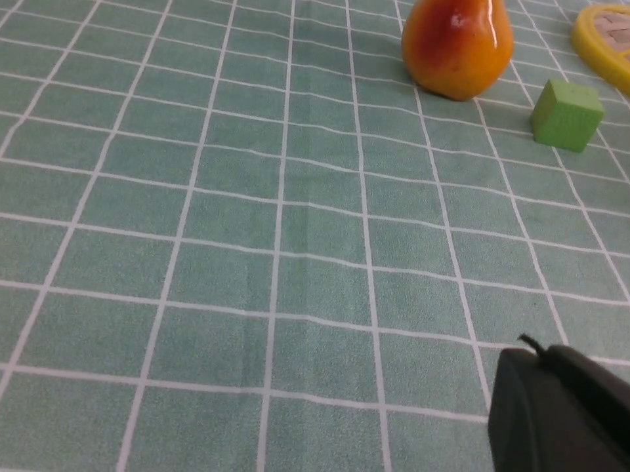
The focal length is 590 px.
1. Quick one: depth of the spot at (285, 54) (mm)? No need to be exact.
444 millimetres
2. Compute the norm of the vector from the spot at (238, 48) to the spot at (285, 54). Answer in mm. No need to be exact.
35 millimetres
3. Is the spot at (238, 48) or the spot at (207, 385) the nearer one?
The spot at (207, 385)
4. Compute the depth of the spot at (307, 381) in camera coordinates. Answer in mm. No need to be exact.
244 millimetres
